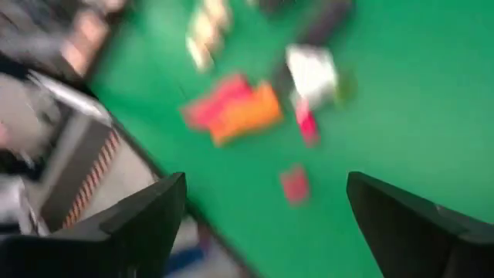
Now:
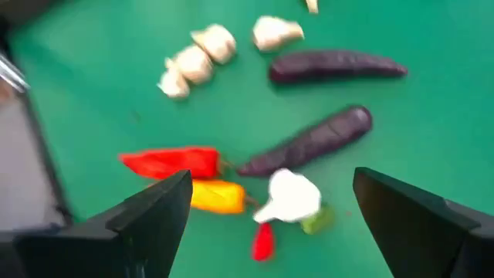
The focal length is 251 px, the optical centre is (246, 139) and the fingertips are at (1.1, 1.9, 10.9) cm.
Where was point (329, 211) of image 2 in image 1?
[351, 80]
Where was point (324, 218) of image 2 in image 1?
[349, 88]
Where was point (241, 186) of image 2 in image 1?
[268, 82]
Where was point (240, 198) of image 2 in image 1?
[271, 95]
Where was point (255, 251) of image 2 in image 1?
[305, 139]
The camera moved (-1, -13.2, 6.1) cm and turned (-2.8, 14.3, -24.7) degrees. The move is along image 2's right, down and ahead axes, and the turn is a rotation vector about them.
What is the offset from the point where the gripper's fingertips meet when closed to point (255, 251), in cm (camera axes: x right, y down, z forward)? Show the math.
Match in image 1: (305, 139)
Lens distortion: small
With the camera's turn undone = (305, 139) rotated by (2.8, -14.3, 24.7) degrees = (241, 138)
Shift in y = 138 − 251 = -113 px
Pixels from centre = 138 − 139 = -1 px
Depth = (focal length × move down − pixels from centre × move ahead) ÷ shift = (251 × (-13.2) − (-1) × 6.1) ÷ (-113) = (-3313.2 − (-6.1)) ÷ (-113) = -3307.1 ÷ (-113) = 29.3 cm
Right of the camera = (x − centre x) × depth ÷ focal length = (255 − 246) × 29.3 ÷ 251 = 1.1 cm
Down from the camera = (y − centre y) × depth ÷ focal length = (251 − 139) × 29.3 ÷ 251 = 13.1 cm
From the fingertips = (right, down, depth) − fingertips = (1.1, 13.1, 29.3) − (1.1, 1.9, 10.9) = (0.0, 11.2, 18.4) cm
Would the fingertips close on that exact spot? no
